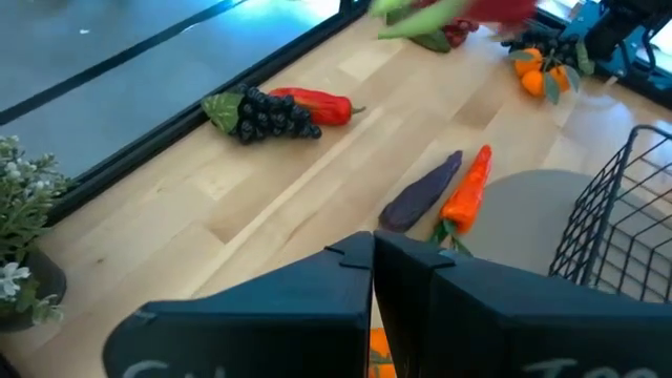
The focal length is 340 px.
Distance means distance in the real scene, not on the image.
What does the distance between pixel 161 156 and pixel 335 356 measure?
0.428 metres

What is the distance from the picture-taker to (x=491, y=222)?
0.418 meters

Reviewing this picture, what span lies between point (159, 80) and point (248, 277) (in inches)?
60.76

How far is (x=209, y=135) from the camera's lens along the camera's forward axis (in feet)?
1.405

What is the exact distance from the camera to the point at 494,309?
42 millimetres

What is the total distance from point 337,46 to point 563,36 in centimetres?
38.6

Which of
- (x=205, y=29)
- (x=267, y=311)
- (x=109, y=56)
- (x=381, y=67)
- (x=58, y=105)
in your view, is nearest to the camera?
(x=267, y=311)

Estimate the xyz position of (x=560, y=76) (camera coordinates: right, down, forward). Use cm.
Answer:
(34.3, -18.0, 52.3)

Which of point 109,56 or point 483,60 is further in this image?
point 109,56

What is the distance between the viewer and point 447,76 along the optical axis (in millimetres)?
545

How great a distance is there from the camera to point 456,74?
0.551 meters

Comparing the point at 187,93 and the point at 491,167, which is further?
the point at 187,93

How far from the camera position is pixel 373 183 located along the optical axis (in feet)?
1.394

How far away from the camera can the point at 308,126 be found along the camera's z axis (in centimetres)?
42.2

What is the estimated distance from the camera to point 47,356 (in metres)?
0.291

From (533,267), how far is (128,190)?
18.55 inches

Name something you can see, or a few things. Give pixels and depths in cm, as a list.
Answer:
- red pepper (327, 107): 43.9 cm

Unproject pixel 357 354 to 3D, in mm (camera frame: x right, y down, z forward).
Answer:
(2, 18, 37)
